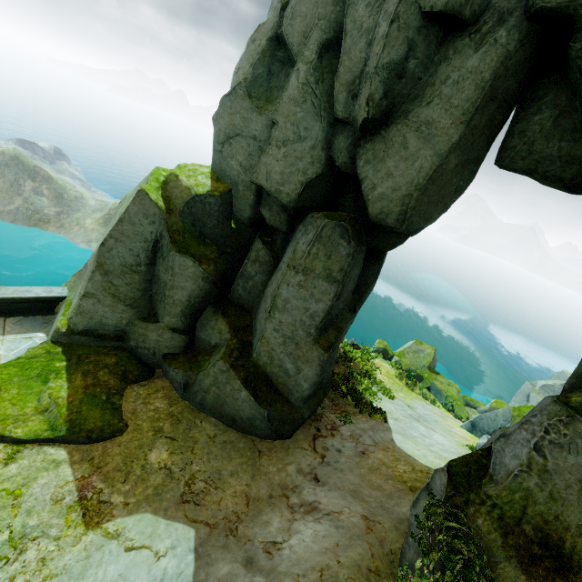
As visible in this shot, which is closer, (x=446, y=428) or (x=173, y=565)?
(x=173, y=565)

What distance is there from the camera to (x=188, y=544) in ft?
20.2

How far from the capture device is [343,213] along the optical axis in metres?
8.34

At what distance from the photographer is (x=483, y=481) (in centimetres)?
446

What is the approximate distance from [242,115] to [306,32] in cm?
260

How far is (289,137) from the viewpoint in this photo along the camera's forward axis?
7.93 m

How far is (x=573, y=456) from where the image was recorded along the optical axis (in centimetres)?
393

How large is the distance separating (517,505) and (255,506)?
5.62 m

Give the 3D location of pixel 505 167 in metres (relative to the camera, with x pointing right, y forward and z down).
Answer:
(4.64, 6.30, -2.67)

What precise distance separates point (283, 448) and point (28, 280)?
36017 millimetres

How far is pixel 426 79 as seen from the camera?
5961 mm

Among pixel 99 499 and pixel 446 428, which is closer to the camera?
pixel 99 499

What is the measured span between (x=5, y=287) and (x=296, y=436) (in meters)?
11.3

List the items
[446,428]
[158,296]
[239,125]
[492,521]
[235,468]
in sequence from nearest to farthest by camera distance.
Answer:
[492,521], [235,468], [239,125], [158,296], [446,428]

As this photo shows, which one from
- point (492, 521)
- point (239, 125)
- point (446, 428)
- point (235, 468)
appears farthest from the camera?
point (446, 428)

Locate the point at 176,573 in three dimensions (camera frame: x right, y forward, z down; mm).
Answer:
(-2244, 5723, 5553)

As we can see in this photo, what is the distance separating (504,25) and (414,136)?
2.06 meters

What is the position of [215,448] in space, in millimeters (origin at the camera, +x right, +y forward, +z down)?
(-2128, 8156, 4422)

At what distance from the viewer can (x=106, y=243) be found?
8938 millimetres

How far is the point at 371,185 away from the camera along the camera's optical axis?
7.05 metres

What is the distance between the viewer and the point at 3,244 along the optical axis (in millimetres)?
33469

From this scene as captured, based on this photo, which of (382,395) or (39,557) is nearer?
(39,557)

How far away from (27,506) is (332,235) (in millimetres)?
9010
